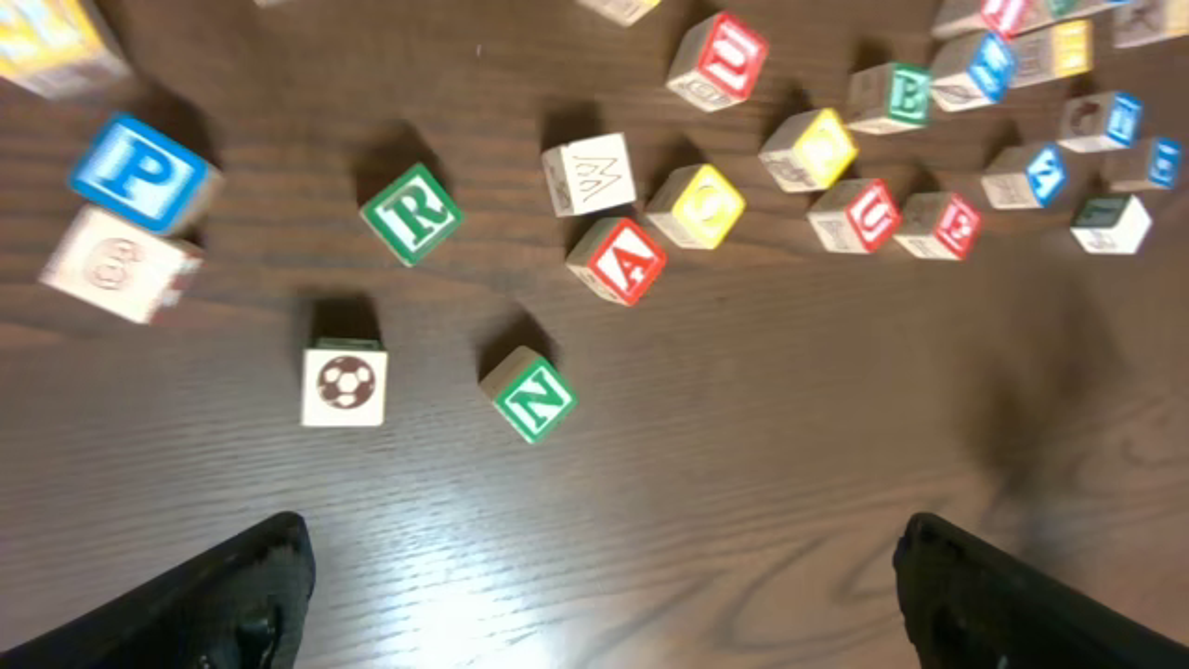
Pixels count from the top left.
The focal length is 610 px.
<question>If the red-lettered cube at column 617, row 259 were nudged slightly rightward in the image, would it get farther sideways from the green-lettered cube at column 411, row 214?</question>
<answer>Yes</answer>
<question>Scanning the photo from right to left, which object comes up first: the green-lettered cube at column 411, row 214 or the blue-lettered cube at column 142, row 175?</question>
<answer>The green-lettered cube</answer>
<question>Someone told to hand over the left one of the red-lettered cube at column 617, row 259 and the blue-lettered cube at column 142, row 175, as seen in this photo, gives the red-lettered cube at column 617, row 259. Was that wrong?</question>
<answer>Yes</answer>
